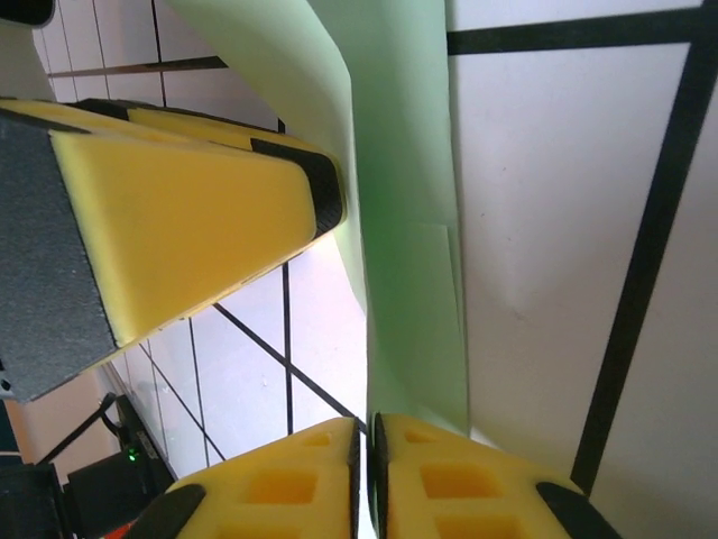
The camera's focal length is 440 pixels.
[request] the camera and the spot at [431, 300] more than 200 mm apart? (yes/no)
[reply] No
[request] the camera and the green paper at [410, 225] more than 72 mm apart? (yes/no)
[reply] Yes
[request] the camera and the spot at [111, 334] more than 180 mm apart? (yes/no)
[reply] No
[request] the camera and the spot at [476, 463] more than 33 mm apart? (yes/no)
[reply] Yes
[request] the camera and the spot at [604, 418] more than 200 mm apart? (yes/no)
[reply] No
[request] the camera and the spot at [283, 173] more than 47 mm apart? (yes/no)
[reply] Yes
